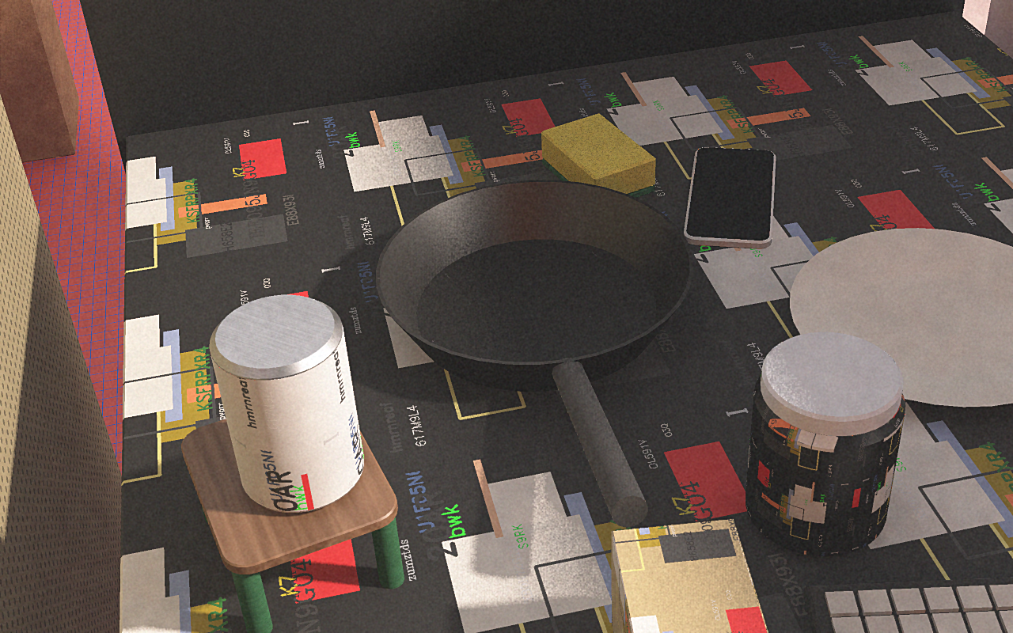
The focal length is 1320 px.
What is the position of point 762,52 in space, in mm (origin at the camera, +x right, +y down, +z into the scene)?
(262, -270, 1353)

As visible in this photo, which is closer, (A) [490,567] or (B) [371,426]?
(A) [490,567]

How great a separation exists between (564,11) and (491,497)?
24.20 inches

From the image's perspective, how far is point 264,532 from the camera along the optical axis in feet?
2.502

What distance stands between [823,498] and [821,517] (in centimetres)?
1.6

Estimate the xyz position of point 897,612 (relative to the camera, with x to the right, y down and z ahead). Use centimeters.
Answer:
(22.4, 16.9, 75.8)

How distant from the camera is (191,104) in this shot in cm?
128.3

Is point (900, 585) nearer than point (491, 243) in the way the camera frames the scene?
Yes

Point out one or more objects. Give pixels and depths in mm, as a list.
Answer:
- jar [824,443]: 753 mm
- can [289,402]: 718 mm

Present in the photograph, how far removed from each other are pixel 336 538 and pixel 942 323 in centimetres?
49.3

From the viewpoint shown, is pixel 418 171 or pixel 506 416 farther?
pixel 418 171

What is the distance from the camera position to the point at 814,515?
0.786 metres

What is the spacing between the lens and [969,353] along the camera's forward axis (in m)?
0.953

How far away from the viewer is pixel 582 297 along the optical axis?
3.383 feet

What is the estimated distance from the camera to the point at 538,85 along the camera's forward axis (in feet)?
4.338

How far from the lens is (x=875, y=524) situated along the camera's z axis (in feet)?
2.639

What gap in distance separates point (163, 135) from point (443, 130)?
27.3 cm

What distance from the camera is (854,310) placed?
1.000 metres
